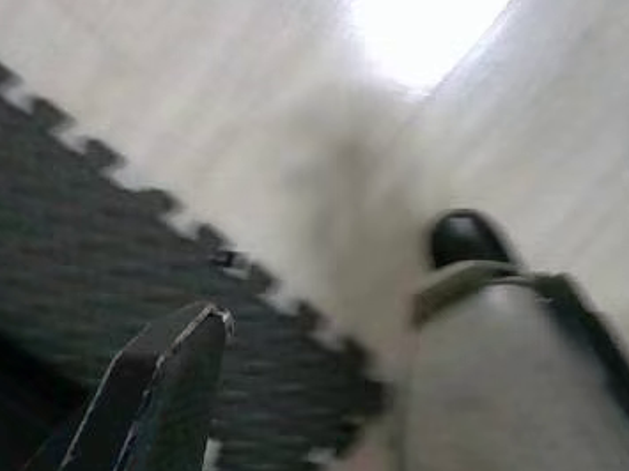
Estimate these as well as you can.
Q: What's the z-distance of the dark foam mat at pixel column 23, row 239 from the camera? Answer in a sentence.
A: The photo places the dark foam mat at pixel column 23, row 239 at a depth of 0.624m.
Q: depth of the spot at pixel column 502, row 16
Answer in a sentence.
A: The spot at pixel column 502, row 16 appears at a camera distance of 0.572m.
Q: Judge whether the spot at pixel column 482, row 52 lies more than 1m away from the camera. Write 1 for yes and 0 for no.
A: 0
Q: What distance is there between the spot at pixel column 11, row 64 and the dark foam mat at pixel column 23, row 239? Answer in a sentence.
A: From the spot at pixel column 11, row 64 to the dark foam mat at pixel column 23, row 239 it is 0.145m.
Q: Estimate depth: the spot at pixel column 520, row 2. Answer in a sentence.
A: The depth at the spot at pixel column 520, row 2 is 0.568m.
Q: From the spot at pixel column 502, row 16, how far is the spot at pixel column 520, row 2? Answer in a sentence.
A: A straight line from the spot at pixel column 502, row 16 to the spot at pixel column 520, row 2 would be 0.018m long.
